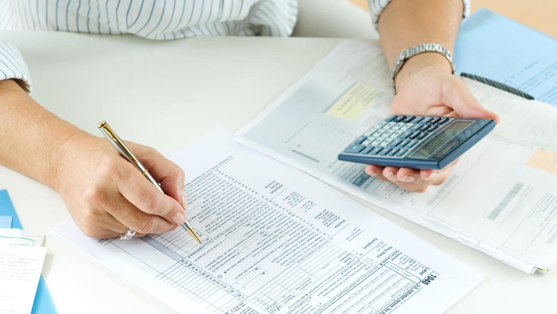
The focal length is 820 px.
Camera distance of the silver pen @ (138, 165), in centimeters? About 69cm
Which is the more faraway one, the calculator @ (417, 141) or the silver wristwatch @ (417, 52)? The silver wristwatch
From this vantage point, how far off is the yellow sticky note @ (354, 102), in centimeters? About 85cm
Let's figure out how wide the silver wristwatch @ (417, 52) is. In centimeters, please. About 6cm
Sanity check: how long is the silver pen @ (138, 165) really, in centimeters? About 13cm
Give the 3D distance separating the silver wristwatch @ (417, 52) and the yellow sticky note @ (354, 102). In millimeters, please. About 85mm
